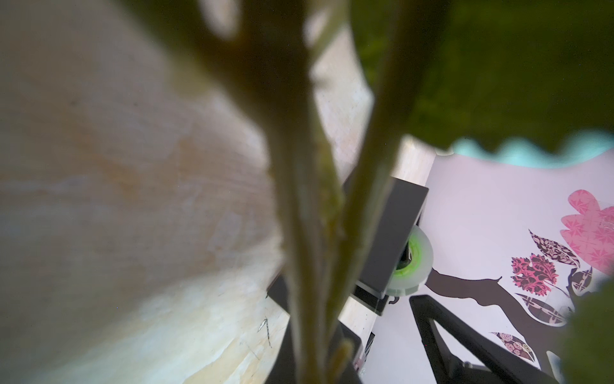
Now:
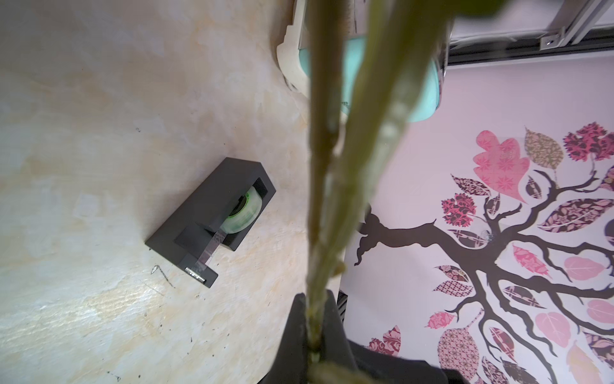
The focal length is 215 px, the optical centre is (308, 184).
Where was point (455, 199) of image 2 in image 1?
[530, 260]
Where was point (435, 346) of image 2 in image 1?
out of view
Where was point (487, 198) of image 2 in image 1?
[575, 269]
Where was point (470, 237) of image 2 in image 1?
[545, 310]
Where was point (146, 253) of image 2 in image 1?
[262, 303]
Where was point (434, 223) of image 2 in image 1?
[498, 280]
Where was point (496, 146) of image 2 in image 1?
[595, 211]
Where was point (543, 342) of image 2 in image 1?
out of view
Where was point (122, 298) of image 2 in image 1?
[221, 372]
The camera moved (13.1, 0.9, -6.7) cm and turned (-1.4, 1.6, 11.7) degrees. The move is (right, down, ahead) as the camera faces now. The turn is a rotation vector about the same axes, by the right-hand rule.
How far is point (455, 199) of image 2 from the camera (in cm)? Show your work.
In image 1: (530, 260)
Lens distortion: small
Corrected for the turn = (530, 260) rotated by (1.4, -1.6, -11.7) degrees = (527, 208)
Parallax in x = 527 − 455 = 72 px
Pixels from centre = 527 − 308 = 219 px
Depth = (focal length × move right − pixels from centre × move ahead) ÷ parallax = (215 × 13.1 − 219 × (-6.7)) ÷ 72 = (2816.5 − (-1467.3)) ÷ 72 = 4283.8 ÷ 72 = 59.5 cm
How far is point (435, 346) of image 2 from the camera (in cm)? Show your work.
In image 1: out of view, so can't triangulate
Estimated depth ≈ 59.3 cm
